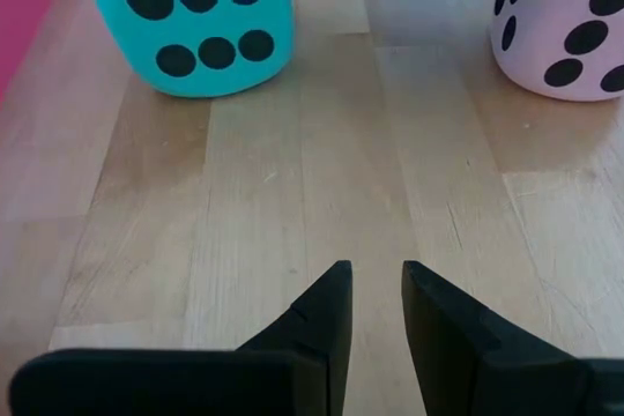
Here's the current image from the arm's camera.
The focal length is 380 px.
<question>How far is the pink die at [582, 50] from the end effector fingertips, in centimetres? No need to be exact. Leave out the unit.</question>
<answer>15</answer>
